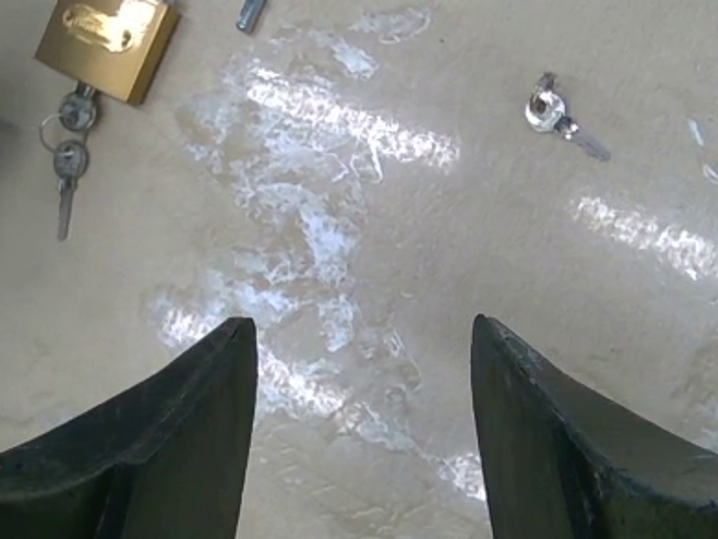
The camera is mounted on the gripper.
- Give me the depth of the surface at (x=10, y=458).
- About 0.078 meters.
- Guess how far the surface at (x=139, y=30) is from the lens.
- About 0.302 meters.
- At what distance from the camera does the surface at (x=674, y=207) appear?
- About 0.242 meters.
